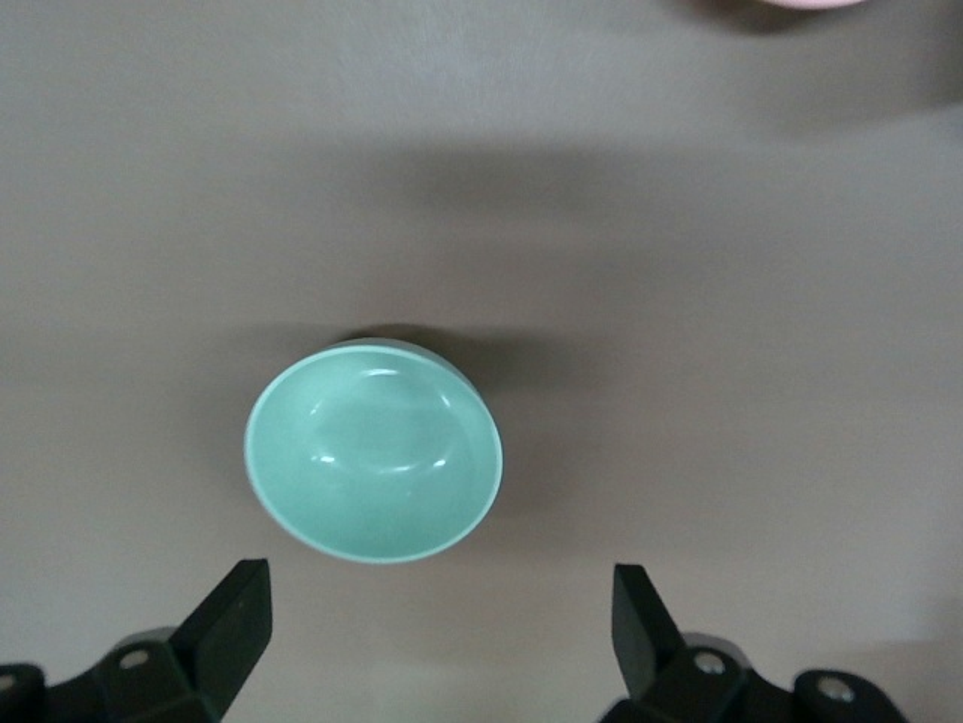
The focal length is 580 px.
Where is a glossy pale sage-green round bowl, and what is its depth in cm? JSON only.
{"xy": [372, 445], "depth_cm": 35.3}
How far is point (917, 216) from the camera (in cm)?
30.3
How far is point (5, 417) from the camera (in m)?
0.356
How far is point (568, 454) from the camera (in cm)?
36.5
